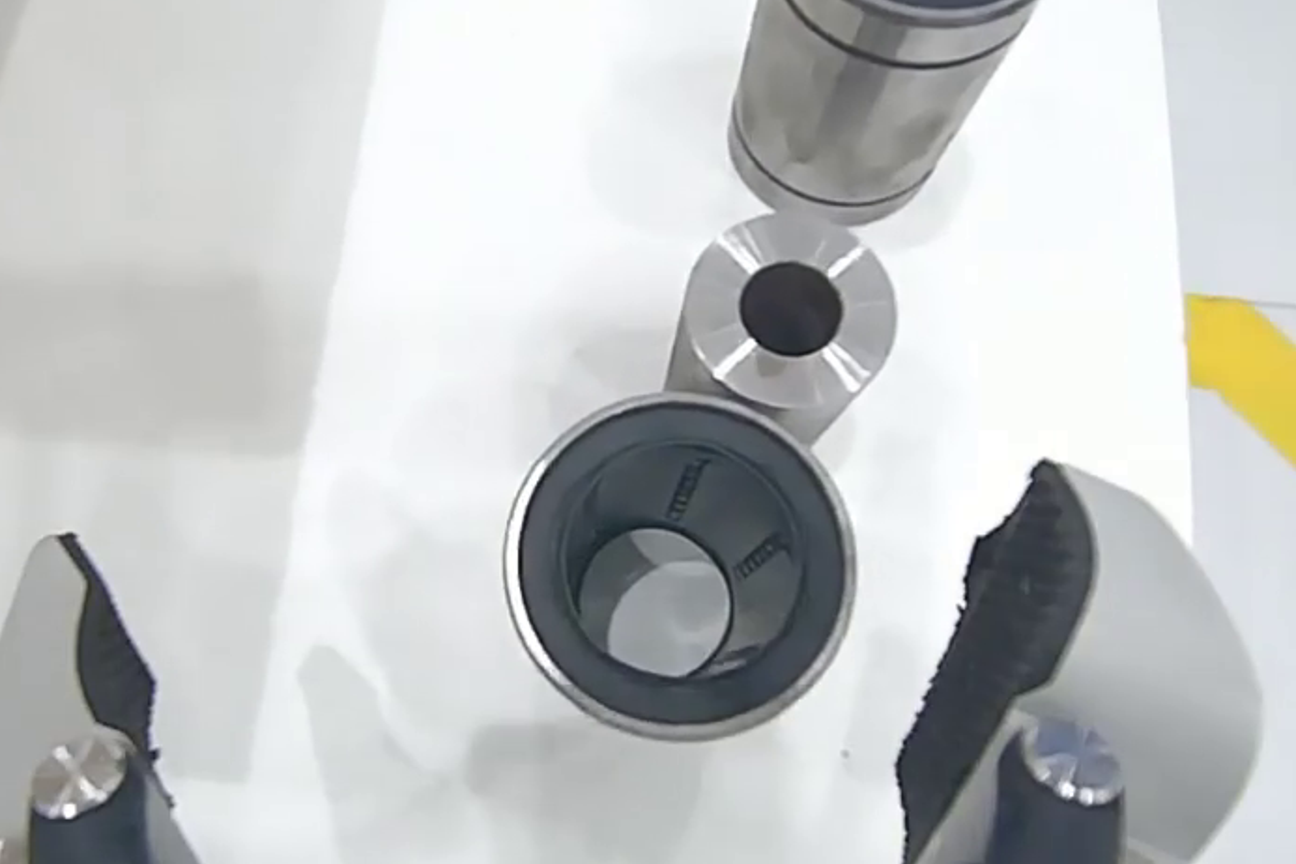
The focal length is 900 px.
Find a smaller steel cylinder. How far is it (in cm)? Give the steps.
Position in the image: (790, 316)
Edge pixels: (689, 282), (884, 358)
Span in pixels = √((884 − 689)² + (358 − 282)²) = 209 px
True span ≈ 3.7 cm
Distance from the camera = focal length × true span / span in pixels = 900 × 3.7 / 209 = 15.9 cm
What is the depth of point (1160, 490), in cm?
19.6
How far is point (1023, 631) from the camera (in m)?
0.09
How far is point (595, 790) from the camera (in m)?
0.19
